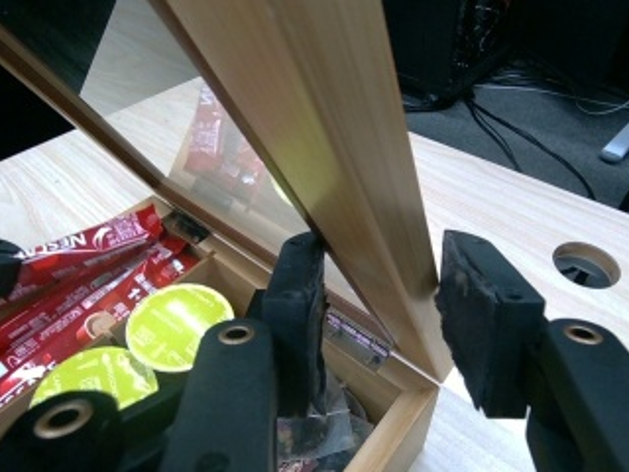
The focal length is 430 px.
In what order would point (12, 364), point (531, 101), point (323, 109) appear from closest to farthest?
point (323, 109)
point (12, 364)
point (531, 101)

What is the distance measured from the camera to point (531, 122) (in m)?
1.63

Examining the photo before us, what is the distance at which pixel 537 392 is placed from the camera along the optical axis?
0.223 feet

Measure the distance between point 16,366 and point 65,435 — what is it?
208 millimetres

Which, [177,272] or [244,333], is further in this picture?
[177,272]

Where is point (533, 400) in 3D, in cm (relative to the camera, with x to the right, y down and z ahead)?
(3.7, 2.8, 7.0)

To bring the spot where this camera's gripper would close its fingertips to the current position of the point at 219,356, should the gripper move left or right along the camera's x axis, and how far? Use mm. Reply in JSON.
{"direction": "left", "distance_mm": 31}

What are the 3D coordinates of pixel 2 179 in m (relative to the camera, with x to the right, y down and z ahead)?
(-0.326, -0.059, 0.471)

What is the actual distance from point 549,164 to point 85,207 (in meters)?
1.47

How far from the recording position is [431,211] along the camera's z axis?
385mm

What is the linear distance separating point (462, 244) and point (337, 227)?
2.9 centimetres

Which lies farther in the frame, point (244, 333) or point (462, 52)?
point (462, 52)

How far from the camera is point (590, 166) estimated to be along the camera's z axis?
1.41 m

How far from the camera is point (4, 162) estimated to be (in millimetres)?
496

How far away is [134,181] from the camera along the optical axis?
450mm

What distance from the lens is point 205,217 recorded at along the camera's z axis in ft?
0.86

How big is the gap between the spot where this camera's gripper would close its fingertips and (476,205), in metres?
0.31

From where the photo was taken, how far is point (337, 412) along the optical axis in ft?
0.64

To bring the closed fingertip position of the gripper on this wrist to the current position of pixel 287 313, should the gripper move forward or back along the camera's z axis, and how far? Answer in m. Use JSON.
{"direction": "back", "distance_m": 0.038}

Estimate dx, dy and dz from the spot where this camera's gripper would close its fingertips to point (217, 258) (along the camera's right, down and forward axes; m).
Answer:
(-0.074, 0.007, 0.146)

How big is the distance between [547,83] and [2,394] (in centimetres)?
214.9

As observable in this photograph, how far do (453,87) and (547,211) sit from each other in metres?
1.45

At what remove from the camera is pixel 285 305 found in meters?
0.07

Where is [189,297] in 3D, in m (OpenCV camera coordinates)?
(-0.067, 0.034, 0.238)

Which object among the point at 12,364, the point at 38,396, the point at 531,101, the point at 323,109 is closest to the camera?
the point at 323,109

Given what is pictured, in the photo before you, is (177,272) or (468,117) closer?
(177,272)

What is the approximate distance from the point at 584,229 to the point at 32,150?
58.1 centimetres
